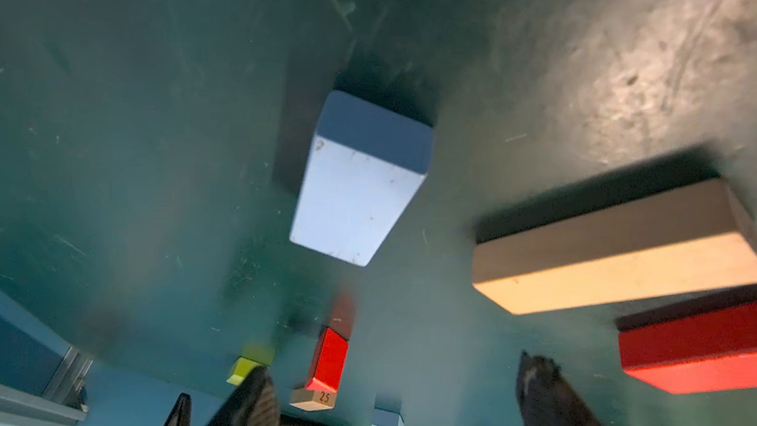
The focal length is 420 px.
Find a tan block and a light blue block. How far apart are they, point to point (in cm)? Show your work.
Tan block: pixel (678, 242), depth ≈ 10.0 cm
Light blue block: pixel (372, 148), depth ≈ 10.2 cm
Difference in the image plane ≈ 7.5 cm
Depth difference = 10.2 - 10.0 = 0.2 cm
Total distance = sqrt(difference in the image plane^2 + depth difference^2) = sqrt(7.5^2 + 0.2^2) = 7.5 cm
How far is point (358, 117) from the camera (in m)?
0.104
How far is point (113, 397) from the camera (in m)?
0.693
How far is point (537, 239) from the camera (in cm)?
12.8
